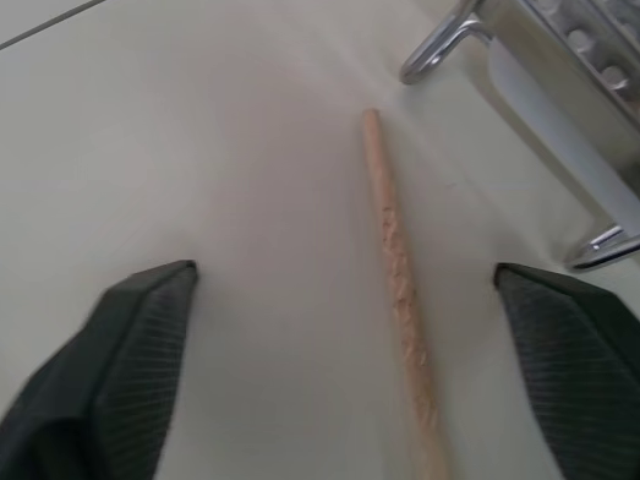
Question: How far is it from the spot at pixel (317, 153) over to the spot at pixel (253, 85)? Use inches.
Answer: 0.9 inches

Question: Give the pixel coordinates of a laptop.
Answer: I can't find the laptop in this picture.

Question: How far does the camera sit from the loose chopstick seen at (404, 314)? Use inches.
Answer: 3.9 inches

